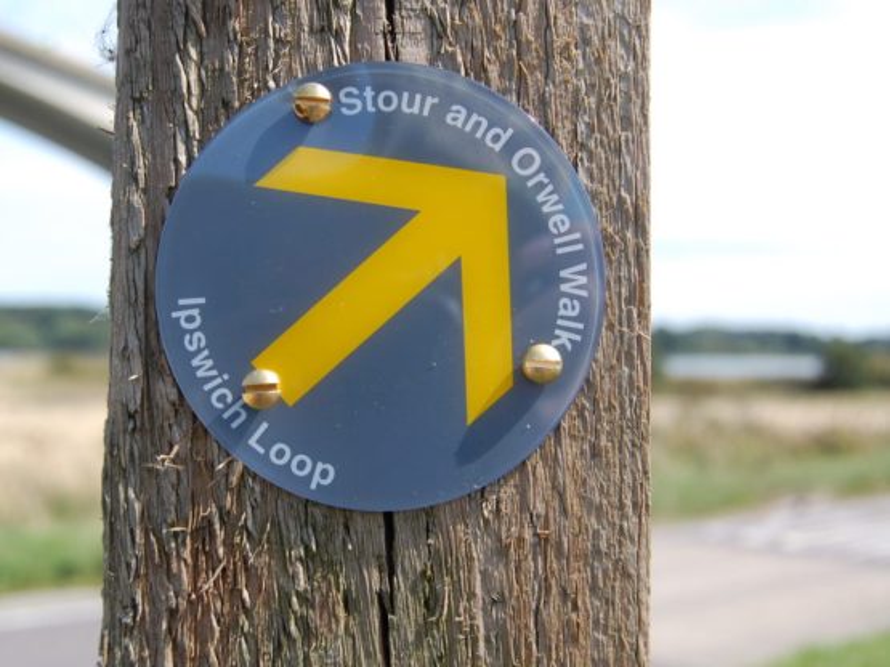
Any idea how far the grey sign disc at x=380, y=287 is from the spot at x=398, y=311?
=> They're about 0.6 centimeters apart.
Estimate, in the real 3D scene, the distance from the spot at x=141, y=287 to the spot at x=350, y=172.
=> It's about 4.9 centimeters.
So how far away from us is the grey sign disc at x=380, y=287 in this picture?
=> 34.7 centimeters or so.
Estimate how far from the lens the spot at x=350, y=172 is.
=> I'd say 34.8 centimeters.
